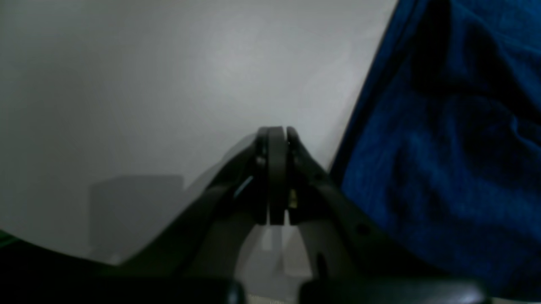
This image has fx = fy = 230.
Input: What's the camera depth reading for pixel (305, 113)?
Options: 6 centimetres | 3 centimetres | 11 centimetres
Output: 11 centimetres
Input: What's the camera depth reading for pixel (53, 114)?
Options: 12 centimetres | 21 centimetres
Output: 12 centimetres
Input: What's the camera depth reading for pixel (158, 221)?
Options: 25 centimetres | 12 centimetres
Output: 12 centimetres
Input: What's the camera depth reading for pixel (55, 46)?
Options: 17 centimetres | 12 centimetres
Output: 12 centimetres
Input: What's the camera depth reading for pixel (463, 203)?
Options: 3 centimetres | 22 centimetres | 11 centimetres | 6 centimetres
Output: 11 centimetres
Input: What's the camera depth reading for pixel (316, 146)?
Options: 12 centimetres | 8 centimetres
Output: 12 centimetres
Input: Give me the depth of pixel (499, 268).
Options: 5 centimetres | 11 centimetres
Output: 11 centimetres
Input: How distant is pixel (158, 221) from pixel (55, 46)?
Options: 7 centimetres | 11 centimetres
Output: 11 centimetres
